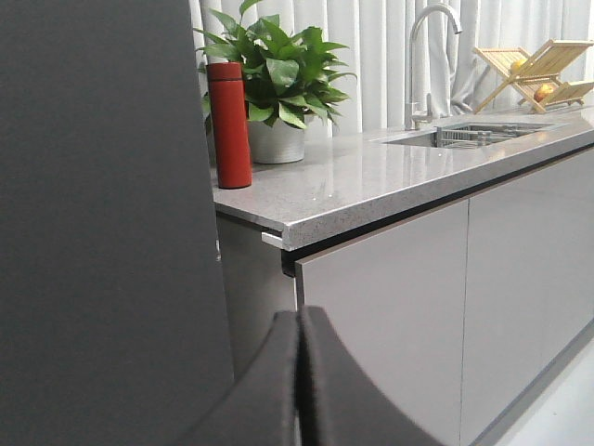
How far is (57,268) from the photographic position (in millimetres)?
417

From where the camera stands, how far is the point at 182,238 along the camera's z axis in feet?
1.630

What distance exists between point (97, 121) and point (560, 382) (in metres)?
1.928

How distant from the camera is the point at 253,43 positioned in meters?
1.135

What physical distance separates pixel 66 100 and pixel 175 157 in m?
0.113

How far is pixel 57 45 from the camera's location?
1.270 ft

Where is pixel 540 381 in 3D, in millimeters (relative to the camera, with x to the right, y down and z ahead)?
(890, 610, 1665)

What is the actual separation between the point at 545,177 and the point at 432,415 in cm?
72.3

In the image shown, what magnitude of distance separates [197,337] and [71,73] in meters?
0.308

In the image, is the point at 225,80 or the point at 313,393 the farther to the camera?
the point at 225,80

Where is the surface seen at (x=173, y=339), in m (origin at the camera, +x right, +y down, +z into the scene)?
(-0.135, 0.142, 0.512)

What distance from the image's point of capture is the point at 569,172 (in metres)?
1.427

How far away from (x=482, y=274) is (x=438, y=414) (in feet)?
1.186

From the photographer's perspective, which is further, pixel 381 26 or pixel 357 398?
pixel 381 26

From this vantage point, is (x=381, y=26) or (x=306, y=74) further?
(x=381, y=26)

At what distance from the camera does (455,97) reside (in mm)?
2386

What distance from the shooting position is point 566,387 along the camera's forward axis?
1.715 meters

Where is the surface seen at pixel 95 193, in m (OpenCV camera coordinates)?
(-0.187, -0.017, 0.431)

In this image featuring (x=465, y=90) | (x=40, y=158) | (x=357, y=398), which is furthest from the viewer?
(x=465, y=90)

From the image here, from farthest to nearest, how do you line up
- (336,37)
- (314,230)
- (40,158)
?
1. (336,37)
2. (314,230)
3. (40,158)

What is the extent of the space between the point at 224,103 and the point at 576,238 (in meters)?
1.365

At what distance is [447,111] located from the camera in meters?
2.250

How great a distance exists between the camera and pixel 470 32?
2260mm
